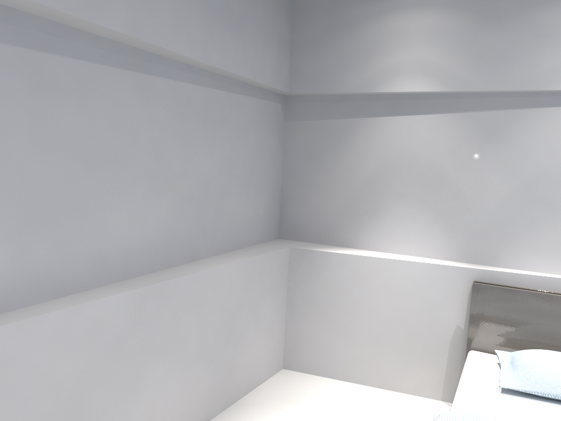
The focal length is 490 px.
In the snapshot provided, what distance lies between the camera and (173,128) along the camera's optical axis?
8.38ft

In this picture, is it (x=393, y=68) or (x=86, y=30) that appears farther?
(x=393, y=68)

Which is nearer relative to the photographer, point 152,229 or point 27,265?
point 27,265

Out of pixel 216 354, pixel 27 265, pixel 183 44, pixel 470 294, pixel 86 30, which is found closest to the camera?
pixel 27 265

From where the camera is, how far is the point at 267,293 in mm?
3237

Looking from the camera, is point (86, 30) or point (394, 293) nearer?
point (86, 30)

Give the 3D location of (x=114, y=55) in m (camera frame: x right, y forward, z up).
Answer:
(-0.73, 2.15, 0.69)

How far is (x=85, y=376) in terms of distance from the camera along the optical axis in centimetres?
200

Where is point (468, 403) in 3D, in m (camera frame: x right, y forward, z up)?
(0.88, 2.28, -0.90)

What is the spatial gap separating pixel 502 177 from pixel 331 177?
1.14 meters

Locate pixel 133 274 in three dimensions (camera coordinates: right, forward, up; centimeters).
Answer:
(-72, 239, -31)

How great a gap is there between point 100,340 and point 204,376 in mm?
838

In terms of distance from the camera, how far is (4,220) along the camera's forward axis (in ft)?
5.78

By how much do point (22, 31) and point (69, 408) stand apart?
57.2 inches

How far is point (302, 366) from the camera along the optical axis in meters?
3.49

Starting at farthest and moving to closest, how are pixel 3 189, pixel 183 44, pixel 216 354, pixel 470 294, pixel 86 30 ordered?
pixel 470 294 > pixel 216 354 > pixel 183 44 > pixel 86 30 > pixel 3 189

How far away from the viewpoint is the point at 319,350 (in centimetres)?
344

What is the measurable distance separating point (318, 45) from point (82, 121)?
195 centimetres

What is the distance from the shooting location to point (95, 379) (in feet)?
6.70

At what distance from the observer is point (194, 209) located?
9.14 ft

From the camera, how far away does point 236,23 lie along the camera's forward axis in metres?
2.81

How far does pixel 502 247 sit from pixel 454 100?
0.99 metres

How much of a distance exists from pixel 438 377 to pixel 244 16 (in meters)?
2.58
